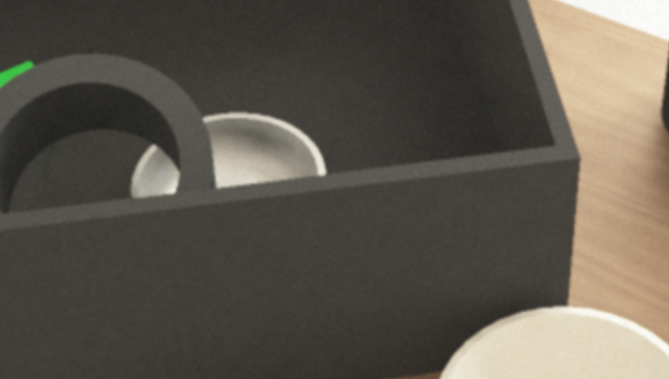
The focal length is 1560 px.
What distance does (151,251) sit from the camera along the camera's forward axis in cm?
59.1

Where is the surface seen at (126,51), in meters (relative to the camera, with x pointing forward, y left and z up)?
(0.816, 0.107, 0.071)

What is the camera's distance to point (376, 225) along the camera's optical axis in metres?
0.597

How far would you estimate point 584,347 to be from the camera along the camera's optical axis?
64.0 cm

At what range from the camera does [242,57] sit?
80.9 centimetres

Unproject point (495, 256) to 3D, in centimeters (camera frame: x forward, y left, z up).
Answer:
(61.8, -6.4, -2.7)

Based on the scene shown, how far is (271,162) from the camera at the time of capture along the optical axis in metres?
0.742

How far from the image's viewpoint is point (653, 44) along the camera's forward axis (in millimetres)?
806

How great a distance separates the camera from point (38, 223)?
574 mm

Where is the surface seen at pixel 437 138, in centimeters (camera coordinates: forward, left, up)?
(76.1, -5.0, 2.5)

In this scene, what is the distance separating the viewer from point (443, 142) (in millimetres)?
759

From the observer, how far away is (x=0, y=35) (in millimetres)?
829
